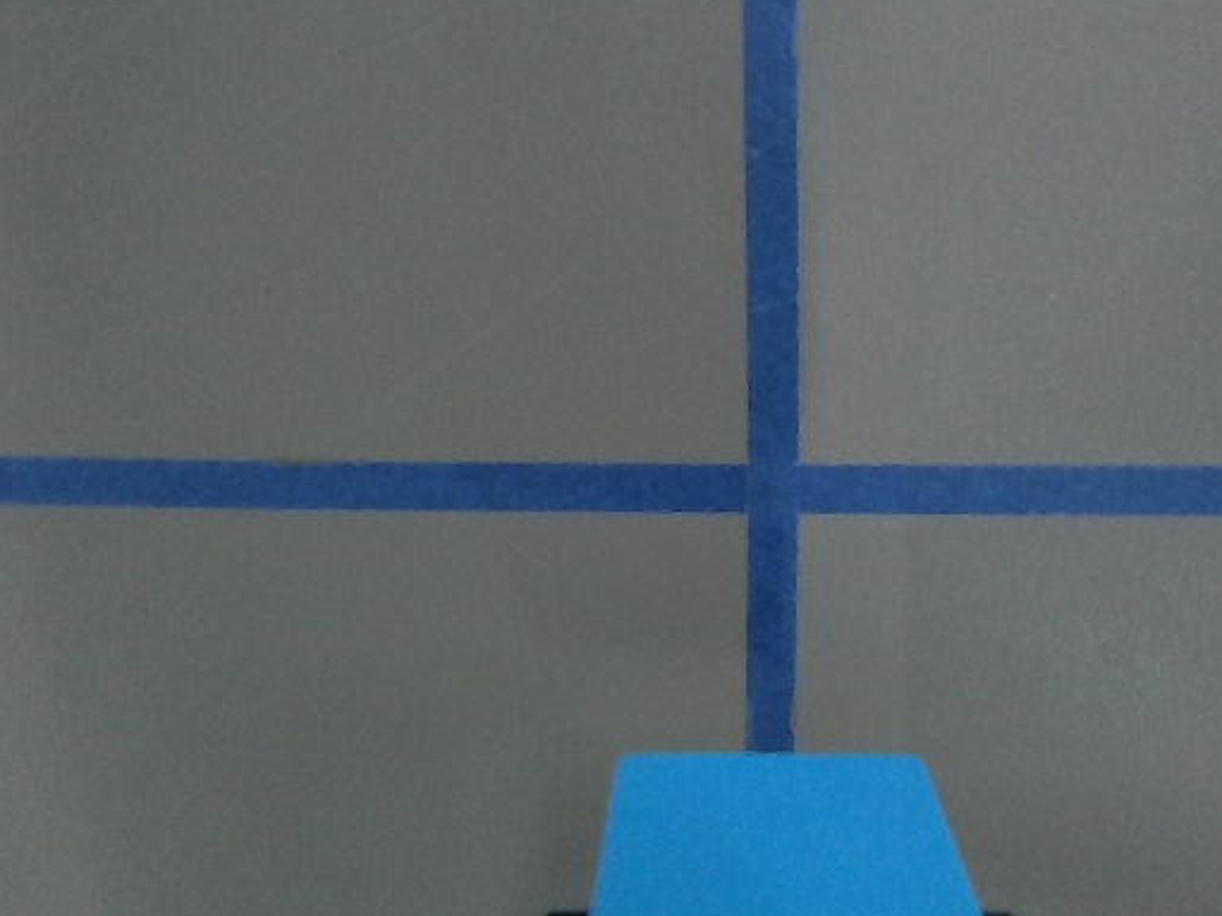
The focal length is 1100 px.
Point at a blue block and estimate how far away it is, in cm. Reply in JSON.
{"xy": [732, 847], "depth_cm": 14.7}
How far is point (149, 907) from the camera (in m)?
0.237
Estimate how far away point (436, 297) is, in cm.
21.5
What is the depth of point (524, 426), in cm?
21.8
